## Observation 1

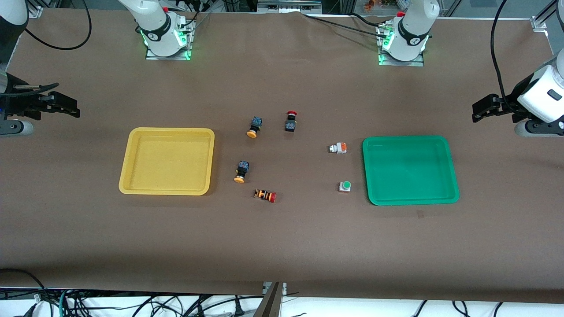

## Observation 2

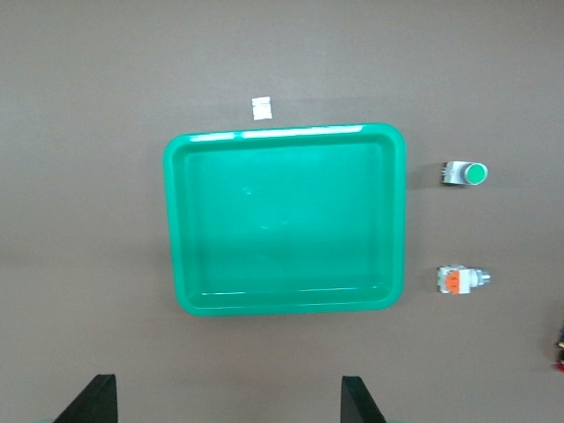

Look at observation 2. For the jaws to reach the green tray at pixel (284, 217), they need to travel 5.6 cm to the right, 6.1 cm up and 41.3 cm forward.
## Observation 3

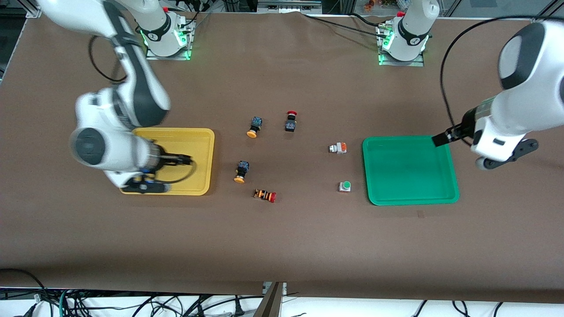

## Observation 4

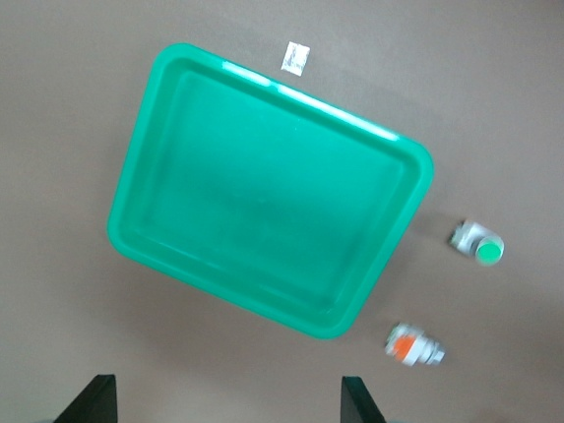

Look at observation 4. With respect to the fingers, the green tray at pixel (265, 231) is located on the right.
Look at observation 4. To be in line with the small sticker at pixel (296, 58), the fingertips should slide 5.7 cm to the right.
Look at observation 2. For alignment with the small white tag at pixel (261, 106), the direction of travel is right.
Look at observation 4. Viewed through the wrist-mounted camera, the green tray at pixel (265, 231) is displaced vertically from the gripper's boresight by 4.4 cm up.
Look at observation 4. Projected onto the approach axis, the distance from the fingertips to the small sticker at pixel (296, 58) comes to 27.8 cm.
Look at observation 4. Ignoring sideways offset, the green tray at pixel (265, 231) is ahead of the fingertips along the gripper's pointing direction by 33.3 cm.
